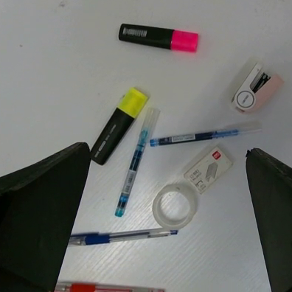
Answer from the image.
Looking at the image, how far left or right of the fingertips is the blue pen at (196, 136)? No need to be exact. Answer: 3 centimeters to the right
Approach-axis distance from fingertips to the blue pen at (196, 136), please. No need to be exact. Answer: 13 centimeters
